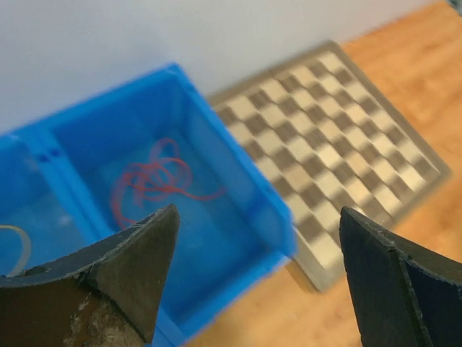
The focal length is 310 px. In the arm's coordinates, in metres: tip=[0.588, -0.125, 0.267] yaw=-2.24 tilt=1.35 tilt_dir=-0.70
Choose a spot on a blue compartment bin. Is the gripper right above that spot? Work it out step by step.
Blue compartment bin: at (121, 133)
Spot straight below the gripper: (226, 280)
Error right in the picture ≈ -0.132 m
Error up in the picture ≈ 0.147 m
Picture right, in the arm's axes = (cos(yaw), sin(yaw)) = (cos(-2.24), sin(-2.24)) = (-0.620, -0.784)
Picture up, in the arm's axes = (-sin(yaw), cos(yaw)) = (0.784, -0.620)
Move = error right × picture right + error up × picture up = -0.132 × (-0.620, -0.784) + 0.147 × (0.784, -0.620) = (0.197, 0.012) m
Target = tip + move = (0.588, -0.125) + (0.197, 0.012) = (0.785, -0.113) m
Length of the move = √(0.197² + 0.012²) = 0.197 m
Lined up (within 0.02 m)? 0.197 ≥ 0.02, so no
